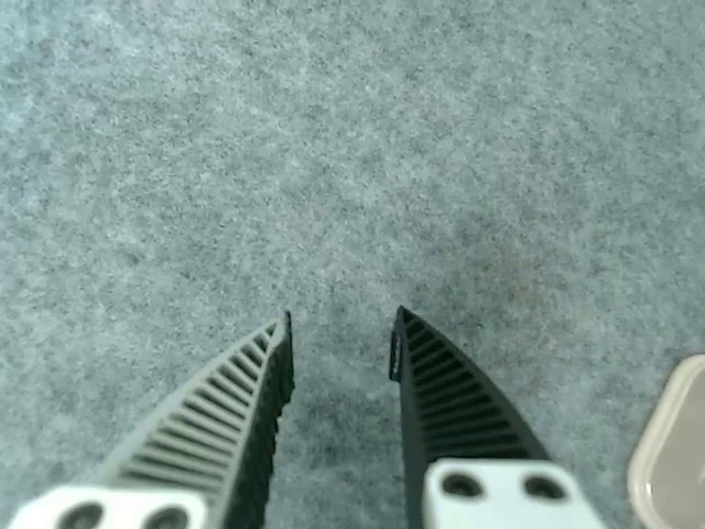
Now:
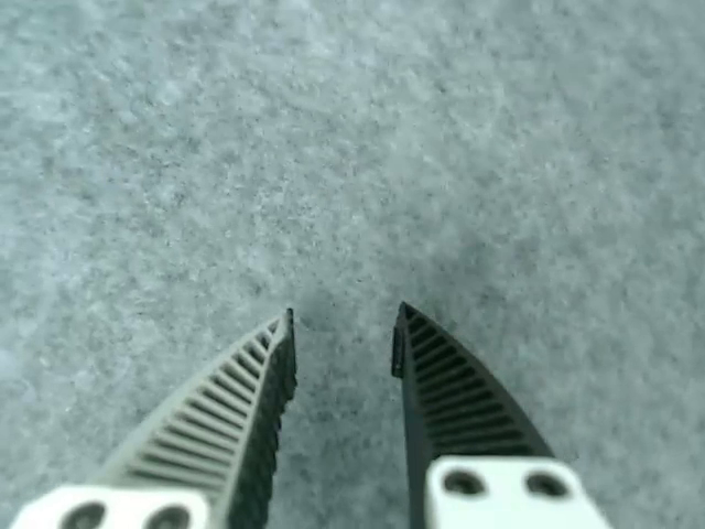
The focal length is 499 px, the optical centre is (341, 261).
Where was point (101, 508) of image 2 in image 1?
on the gripper
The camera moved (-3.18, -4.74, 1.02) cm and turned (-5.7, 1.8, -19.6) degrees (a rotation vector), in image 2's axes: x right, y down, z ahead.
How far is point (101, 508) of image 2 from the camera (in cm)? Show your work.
Match in image 1: it moves with the camera, so can't triangulate
Estimated depth ≈ 7.2 cm
